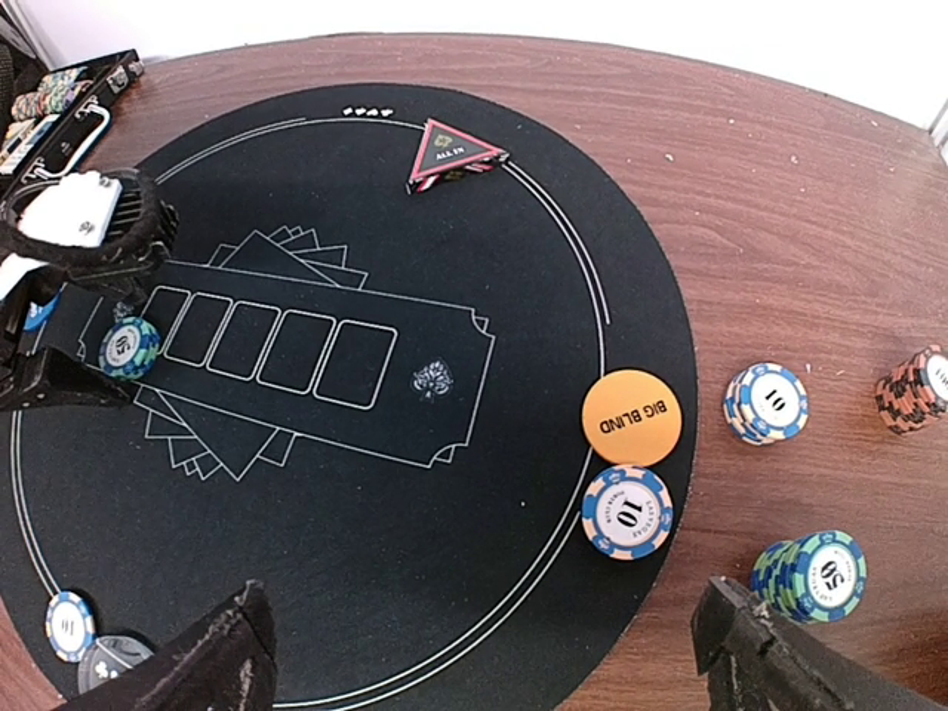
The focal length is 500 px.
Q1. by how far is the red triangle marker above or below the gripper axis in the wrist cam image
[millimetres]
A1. 80 up

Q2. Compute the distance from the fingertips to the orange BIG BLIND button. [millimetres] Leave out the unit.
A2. 157

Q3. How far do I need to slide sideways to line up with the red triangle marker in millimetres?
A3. 21 left

